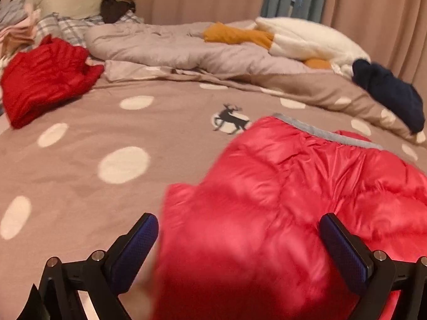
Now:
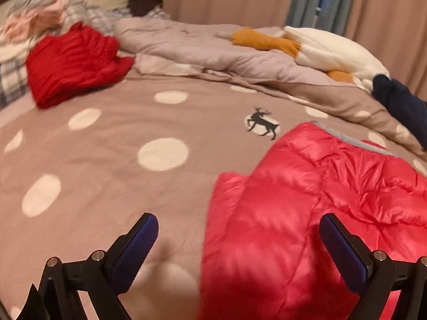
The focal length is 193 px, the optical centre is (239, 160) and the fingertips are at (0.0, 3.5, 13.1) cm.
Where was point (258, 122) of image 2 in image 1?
[226, 119]
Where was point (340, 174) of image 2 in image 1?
[309, 177]
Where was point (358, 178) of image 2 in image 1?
[332, 181]
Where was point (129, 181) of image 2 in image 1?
[90, 198]
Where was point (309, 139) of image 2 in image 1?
[268, 138]
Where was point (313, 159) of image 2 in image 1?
[272, 163]
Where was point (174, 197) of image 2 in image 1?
[132, 211]
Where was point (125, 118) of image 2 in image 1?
[90, 130]
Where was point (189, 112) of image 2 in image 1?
[154, 117]
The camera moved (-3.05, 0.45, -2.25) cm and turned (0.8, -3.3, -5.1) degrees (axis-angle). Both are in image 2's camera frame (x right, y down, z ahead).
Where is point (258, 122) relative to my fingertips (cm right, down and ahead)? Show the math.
In image 1: (226, 119)
Lens distortion: small
Corrected for the turn = (226, 119) rotated by (-0.8, 3.3, 5.1) degrees = (241, 121)
Parallax in x = 241 - 258 = -17 px
Pixels from centre = 241 - 239 = 2 px
Depth = (focal length * move right - pixels from centre * move ahead) / parallax = (193 * (-3.05) - 2 * (-2.25)) / (-17) = (-588.65 - (-4.5)) / (-17) = -584.15 / (-17) = 34.4 cm
Right of the camera ≈ 3.4 cm
Down from the camera ≈ -7.0 cm
Offset = (right, down, depth) - fingertips = (3.4, -7.0, 34.4) - (0.0, 3.5, 13.1) = (3.4, -10.5, 21.3) cm
Is that point where the fingertips would close? no
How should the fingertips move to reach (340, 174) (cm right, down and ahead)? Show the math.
In image 1: (309, 177)
Lens distortion: too large to triangulate
Estimated depth ≈ 14.0 cm
Right of the camera ≈ 8.1 cm
Down from the camera ≈ 1.1 cm
Offset = (right, down, depth) - fingertips = (8.1, 1.1, 14.0) - (0.0, 3.5, 13.1) = (8.1, -2.4, 0.9) cm
Is that point where the fingertips would close? no
